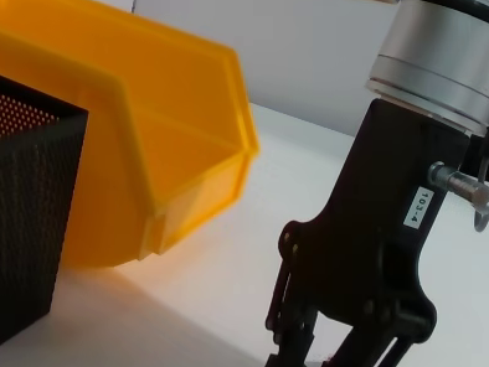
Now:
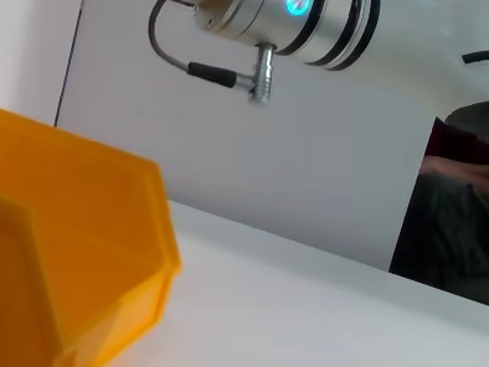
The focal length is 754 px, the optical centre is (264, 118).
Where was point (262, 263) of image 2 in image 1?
[333, 158]
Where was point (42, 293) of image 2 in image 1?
[134, 159]
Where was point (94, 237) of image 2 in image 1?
[176, 120]
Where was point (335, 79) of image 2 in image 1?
out of view
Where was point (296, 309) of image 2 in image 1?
hidden
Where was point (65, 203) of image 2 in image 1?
[147, 88]
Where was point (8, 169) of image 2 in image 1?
[93, 54]
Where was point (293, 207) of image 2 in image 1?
[363, 108]
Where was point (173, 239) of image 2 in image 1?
[251, 123]
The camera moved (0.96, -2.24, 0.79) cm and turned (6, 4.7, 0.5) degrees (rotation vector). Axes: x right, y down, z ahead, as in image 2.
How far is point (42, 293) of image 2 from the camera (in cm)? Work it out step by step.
Same point in image 1: (134, 159)
Lens distortion: small
Without the rotation = (134, 159) rotated by (-6, -4.7, -0.5) degrees = (68, 242)
Parallax in y = 242 - 293 = -51 px
Pixels from centre = 242 - 118 = 124 px
Depth = (focal length · move down - pixels from centre · move ahead) / parallax = (754 · (-2.24) - 124 · 0.79) / (-51) = (-1688.96 - 97.96) / (-51) = -1786.92 / (-51) = 35.0 cm
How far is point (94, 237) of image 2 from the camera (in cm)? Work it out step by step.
Same point in image 1: (176, 120)
Lens distortion: small
Without the rotation = (176, 120) rotated by (-6, -4.7, -0.5) degrees = (112, 201)
Parallax in y = 201 - 237 = -36 px
Pixels from centre = 201 - 118 = 83 px
Depth = (focal length · move down - pixels from centre · move ahead) / parallax = (754 · (-2.24) - 83 · 0.79) / (-36) = (-1688.96 - 65.57) / (-36) = -1754.53 / (-36) = 48.7 cm
